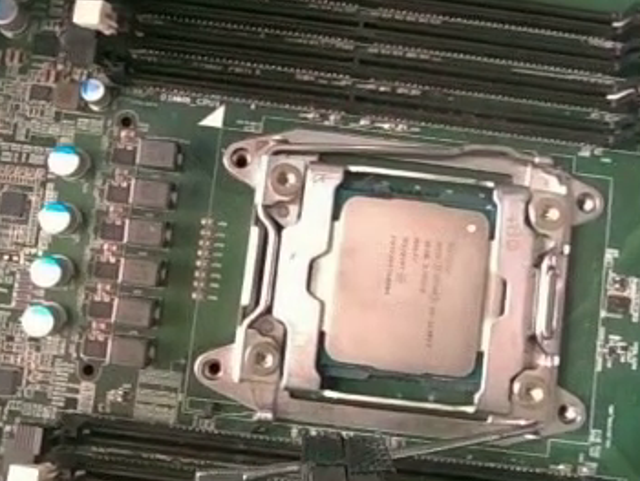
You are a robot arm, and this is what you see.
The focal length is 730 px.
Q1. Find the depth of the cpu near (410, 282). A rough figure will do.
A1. Approx. 0.19 m.

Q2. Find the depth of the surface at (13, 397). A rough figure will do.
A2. Approx. 0.19 m.

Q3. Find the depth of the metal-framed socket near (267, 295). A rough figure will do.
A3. Approx. 0.19 m.

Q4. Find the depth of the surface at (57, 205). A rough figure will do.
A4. Approx. 0.18 m.

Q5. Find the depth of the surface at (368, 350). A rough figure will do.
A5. Approx. 0.19 m.

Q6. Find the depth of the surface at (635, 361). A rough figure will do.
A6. Approx. 0.20 m.

